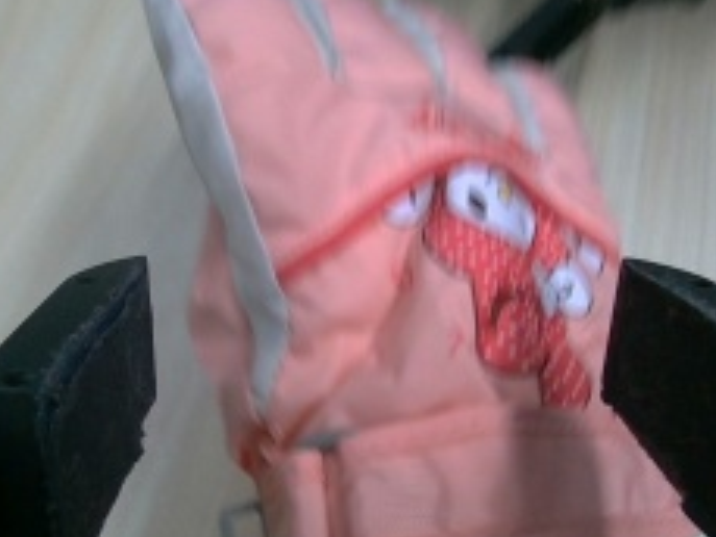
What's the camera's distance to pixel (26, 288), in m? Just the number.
0.210
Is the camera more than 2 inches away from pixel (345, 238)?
yep
